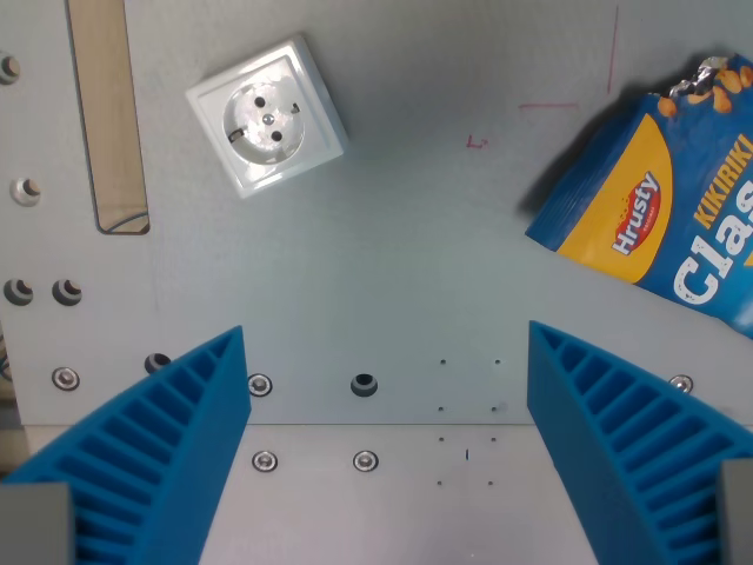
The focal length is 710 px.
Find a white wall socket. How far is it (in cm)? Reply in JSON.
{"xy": [267, 117], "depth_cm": 38.1}
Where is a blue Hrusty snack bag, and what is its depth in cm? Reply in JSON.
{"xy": [652, 208], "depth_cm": 40.3}
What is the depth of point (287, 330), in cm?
47.4
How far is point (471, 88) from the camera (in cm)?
41.2
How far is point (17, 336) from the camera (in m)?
0.47
